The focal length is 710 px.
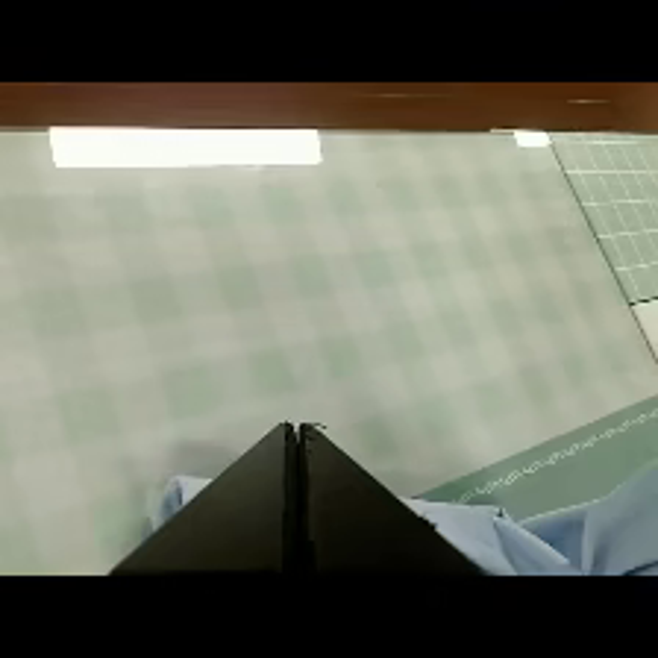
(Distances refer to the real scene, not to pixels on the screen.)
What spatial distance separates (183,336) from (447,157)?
1.374ft

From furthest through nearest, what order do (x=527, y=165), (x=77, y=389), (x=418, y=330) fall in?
(x=527, y=165)
(x=418, y=330)
(x=77, y=389)

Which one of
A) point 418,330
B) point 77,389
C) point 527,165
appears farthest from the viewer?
point 527,165

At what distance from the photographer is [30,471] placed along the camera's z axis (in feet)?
1.49

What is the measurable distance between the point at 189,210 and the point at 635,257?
634 mm

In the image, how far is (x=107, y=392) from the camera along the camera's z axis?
1.642 feet

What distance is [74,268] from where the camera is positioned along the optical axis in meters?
0.52

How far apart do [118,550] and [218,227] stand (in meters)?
0.28

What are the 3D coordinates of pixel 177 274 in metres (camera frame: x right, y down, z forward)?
(-0.103, -0.053, 0.564)

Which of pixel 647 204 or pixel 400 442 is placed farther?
pixel 647 204

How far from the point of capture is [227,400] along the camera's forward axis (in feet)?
1.79

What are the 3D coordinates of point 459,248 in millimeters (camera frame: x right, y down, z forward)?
(164, -99, 757)

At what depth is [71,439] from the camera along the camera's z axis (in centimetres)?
47.6

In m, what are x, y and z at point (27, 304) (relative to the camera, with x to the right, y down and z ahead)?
(-0.195, -0.026, 0.494)

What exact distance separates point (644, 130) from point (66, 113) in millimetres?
892

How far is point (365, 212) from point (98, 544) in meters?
0.41

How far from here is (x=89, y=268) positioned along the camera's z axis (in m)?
0.53

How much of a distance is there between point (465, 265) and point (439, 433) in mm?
201

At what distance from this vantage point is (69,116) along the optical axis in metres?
0.57

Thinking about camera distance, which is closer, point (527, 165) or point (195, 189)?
point (195, 189)

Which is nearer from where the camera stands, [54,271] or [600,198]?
[54,271]

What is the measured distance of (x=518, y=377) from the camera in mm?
730

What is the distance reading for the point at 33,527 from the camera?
44.4 centimetres
